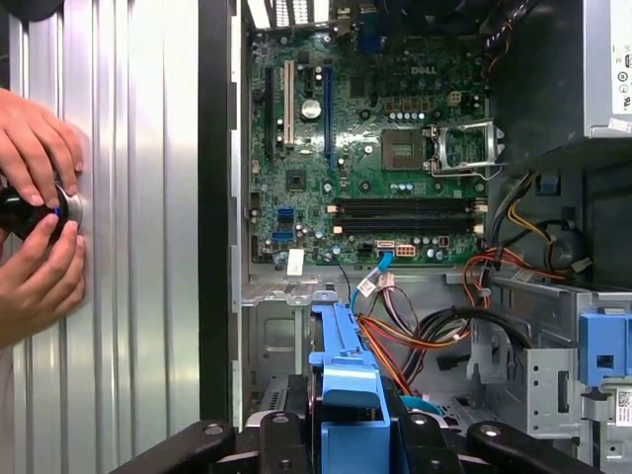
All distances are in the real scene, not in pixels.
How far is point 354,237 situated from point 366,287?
0.220 feet

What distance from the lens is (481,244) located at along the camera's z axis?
15.47 inches

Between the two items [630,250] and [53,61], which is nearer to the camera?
[630,250]

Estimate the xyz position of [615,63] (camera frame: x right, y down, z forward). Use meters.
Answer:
(0.202, -0.121, 0.261)

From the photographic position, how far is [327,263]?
0.407 meters

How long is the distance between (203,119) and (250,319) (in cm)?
23.5

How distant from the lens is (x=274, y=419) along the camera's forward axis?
0.354 feet

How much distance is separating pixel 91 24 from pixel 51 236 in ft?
0.787

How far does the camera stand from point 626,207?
348mm

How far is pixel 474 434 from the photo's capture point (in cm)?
10.2

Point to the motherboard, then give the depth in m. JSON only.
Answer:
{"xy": [376, 148], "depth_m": 0.404}

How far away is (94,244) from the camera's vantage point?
0.429 meters

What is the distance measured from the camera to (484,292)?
0.372m

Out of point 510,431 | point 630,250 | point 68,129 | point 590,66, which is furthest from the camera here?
point 68,129

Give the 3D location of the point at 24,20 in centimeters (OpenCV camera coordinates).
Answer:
(-32.4, -24.7, 43.0)

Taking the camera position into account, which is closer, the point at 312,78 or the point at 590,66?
the point at 590,66

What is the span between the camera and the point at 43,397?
0.429m

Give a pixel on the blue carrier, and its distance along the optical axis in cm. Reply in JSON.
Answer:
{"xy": [345, 395], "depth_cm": 11.6}

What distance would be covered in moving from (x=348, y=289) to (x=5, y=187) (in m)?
0.360
